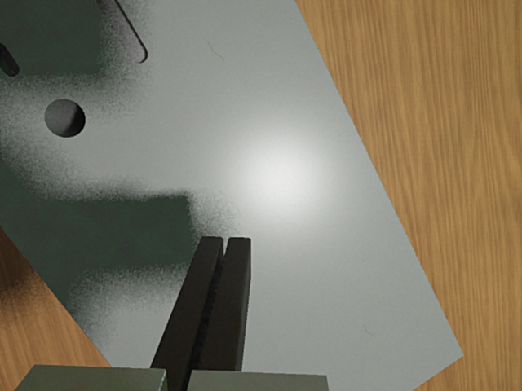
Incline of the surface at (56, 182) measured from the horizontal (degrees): 0
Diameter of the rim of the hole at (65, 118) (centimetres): 1.1
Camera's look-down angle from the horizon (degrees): 75
